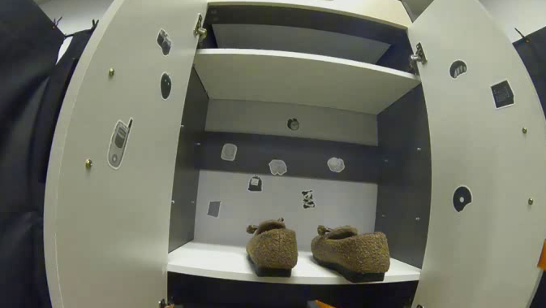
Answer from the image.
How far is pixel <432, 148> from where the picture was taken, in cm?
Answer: Around 45.5cm
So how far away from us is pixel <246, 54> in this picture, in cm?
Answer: Around 51.5cm
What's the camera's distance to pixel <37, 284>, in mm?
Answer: Around 573mm
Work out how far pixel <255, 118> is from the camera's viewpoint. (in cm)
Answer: Around 74.3cm
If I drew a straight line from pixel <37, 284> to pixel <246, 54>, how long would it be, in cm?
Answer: Around 118.1cm
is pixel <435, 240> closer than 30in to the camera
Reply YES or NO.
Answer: YES
